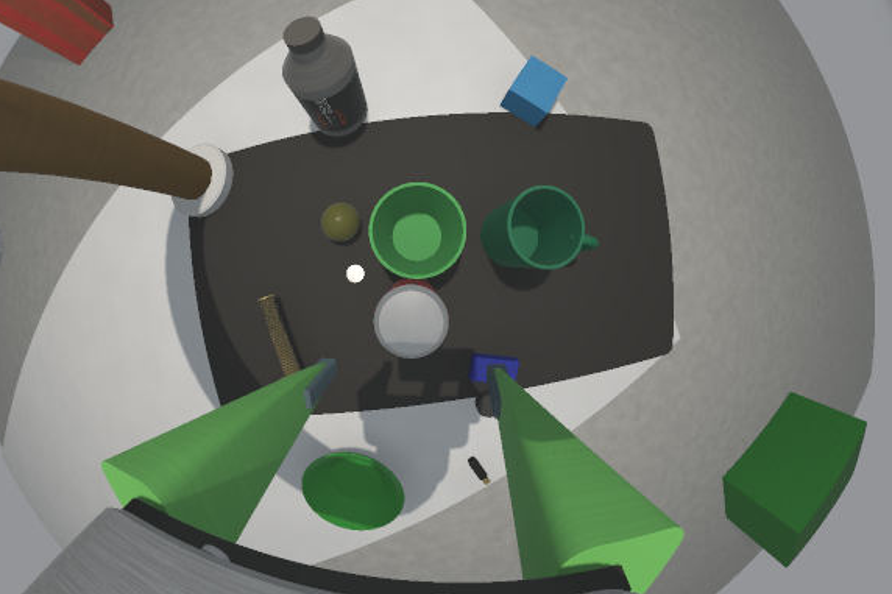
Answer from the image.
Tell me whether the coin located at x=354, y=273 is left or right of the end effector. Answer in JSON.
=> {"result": "left"}
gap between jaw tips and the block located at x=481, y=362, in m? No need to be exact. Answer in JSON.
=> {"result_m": 0.23}
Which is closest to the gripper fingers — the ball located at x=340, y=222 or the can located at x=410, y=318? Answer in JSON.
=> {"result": "can"}
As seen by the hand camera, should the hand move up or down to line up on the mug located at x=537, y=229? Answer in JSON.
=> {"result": "up"}
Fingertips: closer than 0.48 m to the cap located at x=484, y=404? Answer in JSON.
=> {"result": true}
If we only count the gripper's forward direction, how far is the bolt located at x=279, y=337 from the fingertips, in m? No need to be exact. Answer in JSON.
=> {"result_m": 0.18}
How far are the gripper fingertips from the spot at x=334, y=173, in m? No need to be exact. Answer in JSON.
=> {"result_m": 0.29}
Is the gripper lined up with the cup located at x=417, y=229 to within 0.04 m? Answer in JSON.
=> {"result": false}
